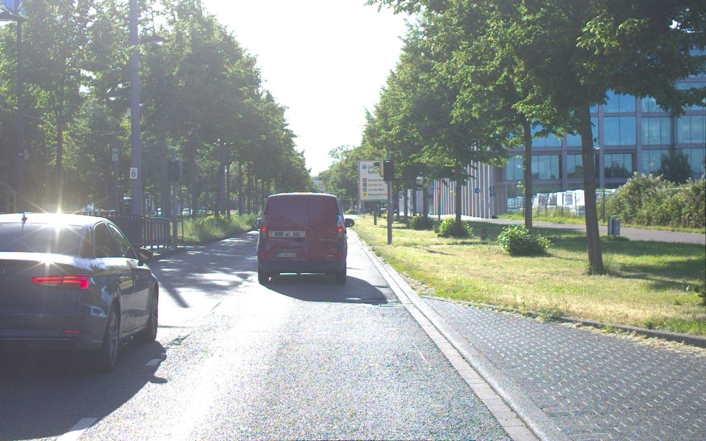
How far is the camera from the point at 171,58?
4546 cm

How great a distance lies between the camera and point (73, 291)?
9.99m

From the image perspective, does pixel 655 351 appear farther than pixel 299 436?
Yes

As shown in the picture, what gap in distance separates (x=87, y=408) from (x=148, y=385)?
1.41 meters

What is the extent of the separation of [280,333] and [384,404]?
18.6 feet

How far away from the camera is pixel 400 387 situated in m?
10.9

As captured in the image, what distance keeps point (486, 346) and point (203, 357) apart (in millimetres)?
3033

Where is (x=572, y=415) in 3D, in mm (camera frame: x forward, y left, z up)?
(9002, -1583, -1413)

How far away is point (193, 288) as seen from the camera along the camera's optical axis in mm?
23718

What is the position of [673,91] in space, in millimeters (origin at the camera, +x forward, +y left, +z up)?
(27021, -6924, 2652)

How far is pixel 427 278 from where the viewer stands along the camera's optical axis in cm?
2593

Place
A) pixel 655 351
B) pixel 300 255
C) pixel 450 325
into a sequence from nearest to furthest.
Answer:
1. pixel 655 351
2. pixel 450 325
3. pixel 300 255

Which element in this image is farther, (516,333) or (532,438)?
(516,333)

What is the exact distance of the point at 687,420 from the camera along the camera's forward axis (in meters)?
8.55

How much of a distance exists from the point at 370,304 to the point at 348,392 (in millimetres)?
10317

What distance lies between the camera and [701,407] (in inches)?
360

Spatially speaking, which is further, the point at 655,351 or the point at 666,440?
the point at 655,351

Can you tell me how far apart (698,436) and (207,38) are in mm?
41551

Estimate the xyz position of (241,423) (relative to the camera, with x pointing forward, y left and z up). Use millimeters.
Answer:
(9087, 785, -1484)

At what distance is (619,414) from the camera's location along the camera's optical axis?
8.94 meters

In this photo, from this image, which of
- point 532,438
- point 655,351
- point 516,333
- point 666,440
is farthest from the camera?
point 516,333

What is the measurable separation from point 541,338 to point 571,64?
49.6 feet

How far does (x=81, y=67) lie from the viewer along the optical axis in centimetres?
2774
